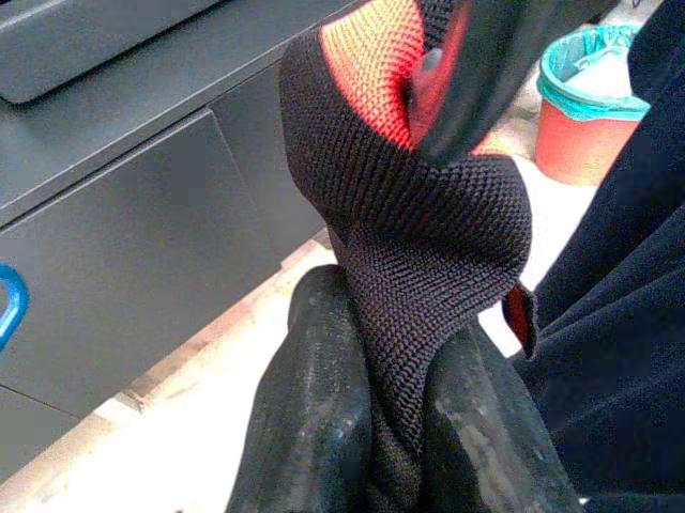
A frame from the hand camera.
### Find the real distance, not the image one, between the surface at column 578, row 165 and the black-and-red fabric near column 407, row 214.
1.025 m

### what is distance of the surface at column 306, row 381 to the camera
0.058 m

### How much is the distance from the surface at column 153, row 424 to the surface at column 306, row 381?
0.888 m

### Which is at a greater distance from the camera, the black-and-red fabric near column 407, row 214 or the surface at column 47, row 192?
the surface at column 47, row 192

